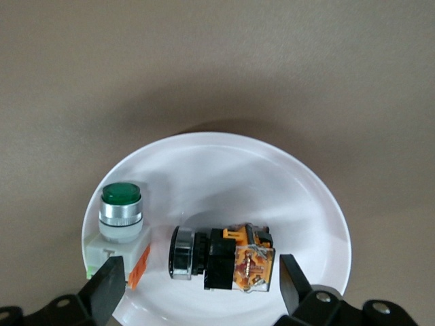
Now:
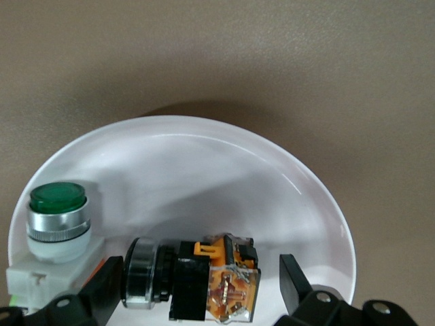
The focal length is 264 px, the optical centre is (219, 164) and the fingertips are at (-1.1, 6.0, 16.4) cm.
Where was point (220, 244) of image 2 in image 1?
[243, 231]
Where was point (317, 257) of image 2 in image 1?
[318, 236]
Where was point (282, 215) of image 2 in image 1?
[291, 207]
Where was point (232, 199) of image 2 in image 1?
[251, 194]
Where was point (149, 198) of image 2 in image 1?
[187, 195]
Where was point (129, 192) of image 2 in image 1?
[171, 190]
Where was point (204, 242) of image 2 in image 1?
[230, 229]
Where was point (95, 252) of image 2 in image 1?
[145, 237]
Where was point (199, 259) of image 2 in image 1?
[227, 241]
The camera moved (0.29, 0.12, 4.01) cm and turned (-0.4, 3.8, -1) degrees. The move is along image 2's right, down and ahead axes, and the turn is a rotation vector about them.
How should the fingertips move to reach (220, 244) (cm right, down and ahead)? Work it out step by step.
In image 1: (243, 231)
Lens distortion: small
Corrected for the turn = (243, 231) rotated by (0.4, -3.8, 1) degrees = (224, 229)
Disparity in y = 229 - 244 = -15 px
Pixels from centre = 229 - 164 = 65 px
Depth = (focal length · move down - pixels from centre · move ahead) / disparity = (264 · 0.12 - 65 · 4.01) / (-15) = (31.68 - 260.65) / (-15) = -228.97 / (-15) = 15.3 cm
Right of the camera = (x - centre x) · depth / focal length = (220 - 219) · 15.3 / 264 = 0.1 cm
Down from the camera = (y - centre y) · depth / focal length = (244 - 164) · 15.3 / 264 = 4.6 cm
From the fingertips = (right, down, depth) - fingertips = (0.1, 4.6, 15.3) - (-1.1, 6.0, 16.4) = (1.2, -1.4, -1.1) cm
Is that point where the fingertips would close? maybe
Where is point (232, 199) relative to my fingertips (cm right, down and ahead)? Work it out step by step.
In image 1: (251, 194)
Lens distortion: small
Corrected for the turn = (251, 194) rotated by (0.4, -3.8, 1) degrees = (233, 192)
Disparity in y = 192 - 199 = -7 px, too small to triangulate
Estimated depth ≈ 14.6 cm
Right of the camera = (x - centre x) · depth / focal length = (232 - 219) · 14.6 / 264 = 0.7 cm
Down from the camera = (y - centre y) · depth / focal length = (199 - 164) · 14.6 / 264 = 1.9 cm
From the fingertips = (right, down, depth) - fingertips = (0.7, 1.9, 14.6) - (-1.1, 6.0, 16.4) = (1.8, -4.1, -1.8) cm
Is that point where the fingertips would close? no
